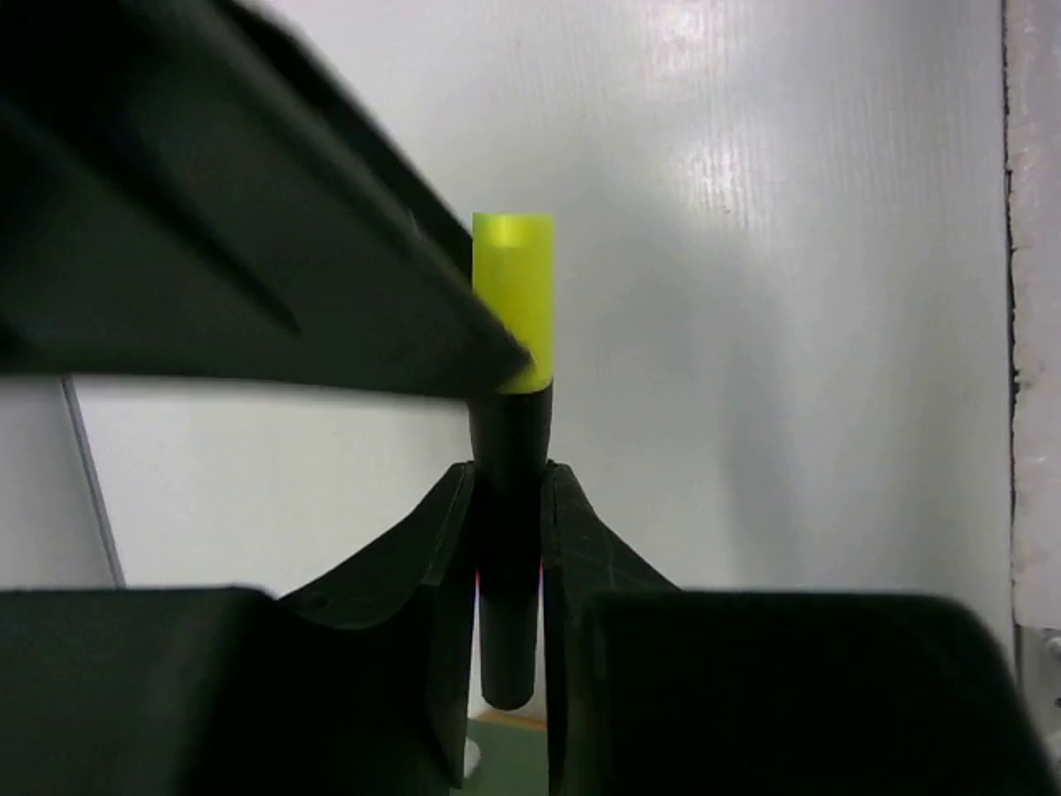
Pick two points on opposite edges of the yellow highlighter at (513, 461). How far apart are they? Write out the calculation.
Physical size ~ 1.4 cm
Endpoints: (475, 461), (546, 462)
Apparent size = sqrt((546 - 475)**2 + (462 - 461)**2) = 71 px
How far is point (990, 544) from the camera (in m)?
0.333
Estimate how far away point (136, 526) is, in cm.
58.5
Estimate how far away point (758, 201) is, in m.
0.341
